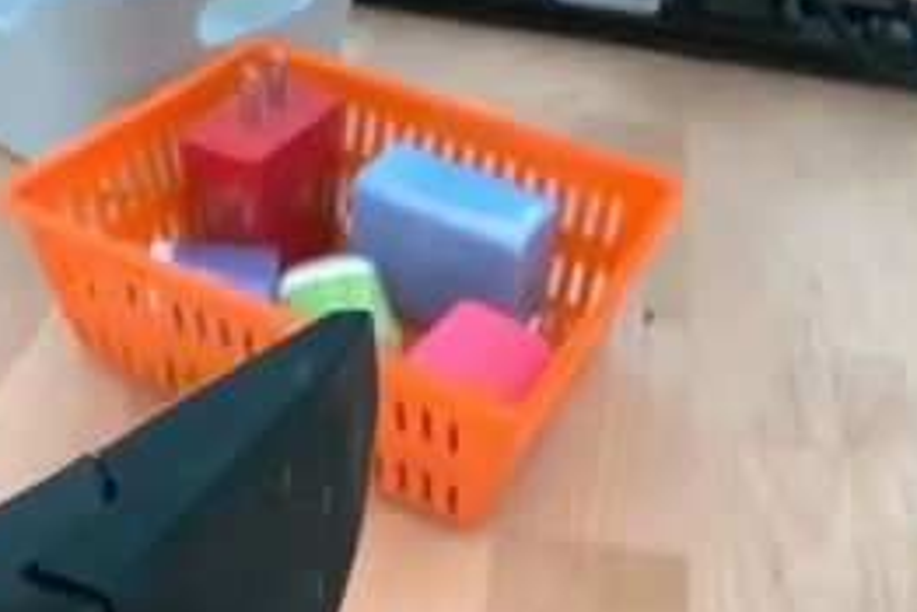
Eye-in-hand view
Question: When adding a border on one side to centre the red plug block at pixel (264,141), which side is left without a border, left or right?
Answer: right

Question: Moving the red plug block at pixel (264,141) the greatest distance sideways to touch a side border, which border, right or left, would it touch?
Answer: right

